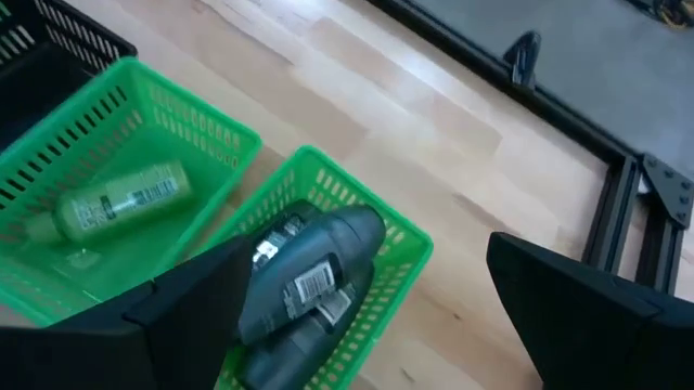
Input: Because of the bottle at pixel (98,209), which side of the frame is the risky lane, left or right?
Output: left
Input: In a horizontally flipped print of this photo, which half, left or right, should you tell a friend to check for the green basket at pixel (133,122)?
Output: right
